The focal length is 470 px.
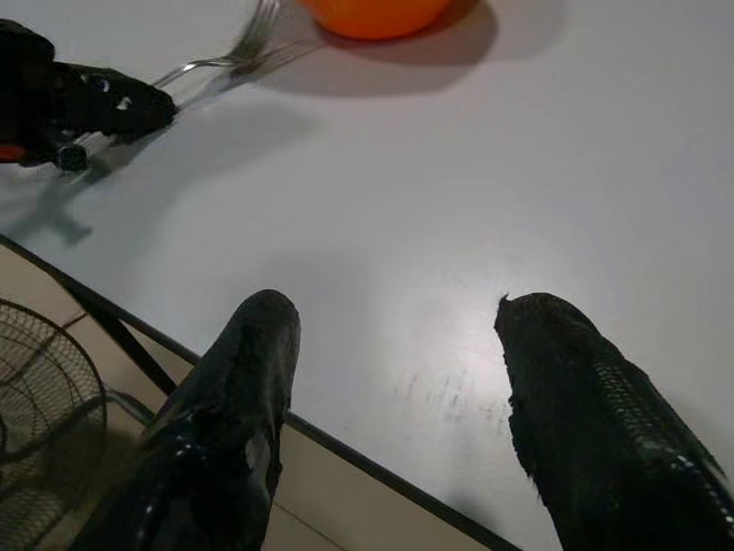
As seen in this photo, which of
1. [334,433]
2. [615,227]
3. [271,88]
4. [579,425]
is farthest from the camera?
[271,88]

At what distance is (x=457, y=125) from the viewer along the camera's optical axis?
0.246 m

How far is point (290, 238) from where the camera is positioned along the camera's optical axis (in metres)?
0.209

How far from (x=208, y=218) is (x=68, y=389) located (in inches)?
30.55

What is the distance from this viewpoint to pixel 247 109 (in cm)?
27.2

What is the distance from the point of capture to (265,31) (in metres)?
0.327

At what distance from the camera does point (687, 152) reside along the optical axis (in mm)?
218

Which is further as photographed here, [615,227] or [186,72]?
[186,72]

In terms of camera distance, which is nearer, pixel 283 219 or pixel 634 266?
pixel 634 266

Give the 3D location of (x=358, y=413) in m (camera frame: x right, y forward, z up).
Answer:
(-0.003, 0.159, -0.048)

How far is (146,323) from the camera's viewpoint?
19.0 cm

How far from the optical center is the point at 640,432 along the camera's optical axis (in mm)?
60

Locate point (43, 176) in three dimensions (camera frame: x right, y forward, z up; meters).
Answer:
(-0.176, 0.252, 0.052)

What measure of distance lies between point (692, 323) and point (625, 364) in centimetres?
12.3

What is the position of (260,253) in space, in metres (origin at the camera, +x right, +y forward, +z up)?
(-0.047, 0.206, 0.008)

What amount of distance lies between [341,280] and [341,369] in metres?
0.039

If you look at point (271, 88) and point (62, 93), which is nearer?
point (62, 93)

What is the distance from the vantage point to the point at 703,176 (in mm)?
208

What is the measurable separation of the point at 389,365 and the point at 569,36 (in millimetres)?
253

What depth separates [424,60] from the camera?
0.951ft

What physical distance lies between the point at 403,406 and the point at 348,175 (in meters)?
0.120

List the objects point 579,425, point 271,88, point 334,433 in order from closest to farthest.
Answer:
point 579,425
point 334,433
point 271,88

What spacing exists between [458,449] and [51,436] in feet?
2.804
